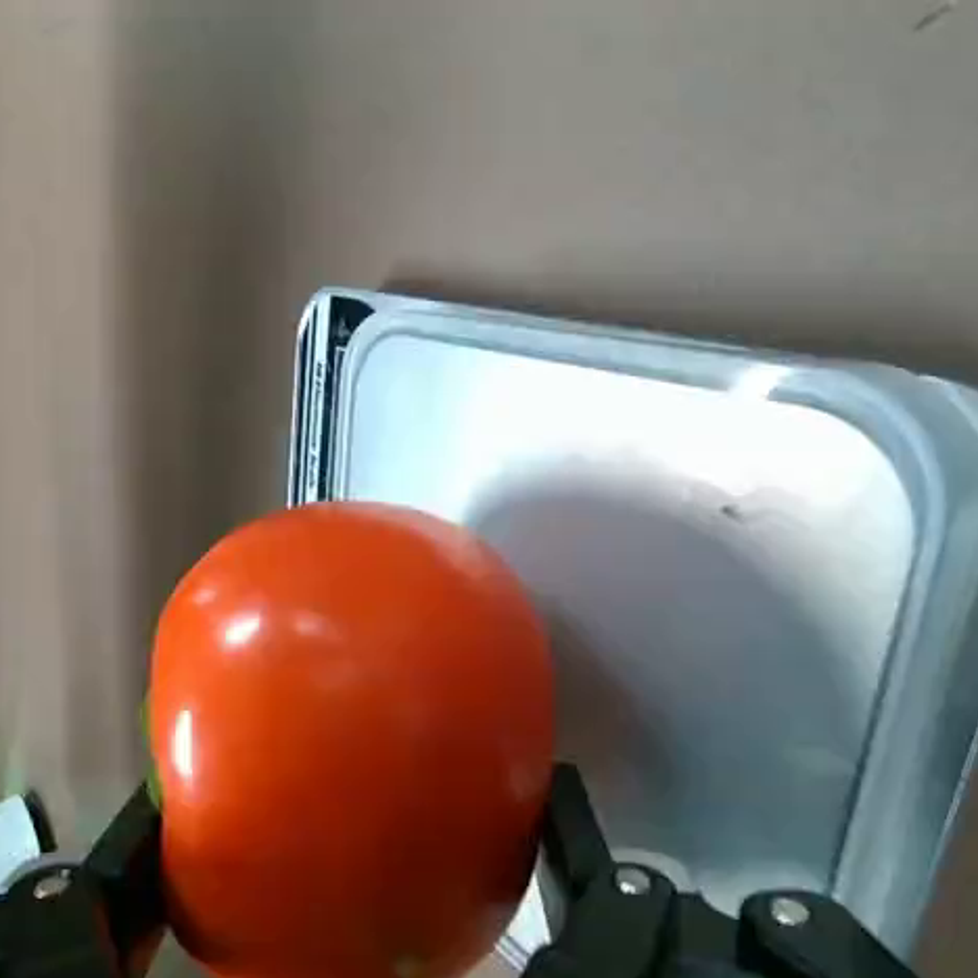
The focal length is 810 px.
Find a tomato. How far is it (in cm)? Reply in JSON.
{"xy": [352, 678], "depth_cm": 11.3}
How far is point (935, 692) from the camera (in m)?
0.116
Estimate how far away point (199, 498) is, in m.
0.382
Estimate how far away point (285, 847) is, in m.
0.113
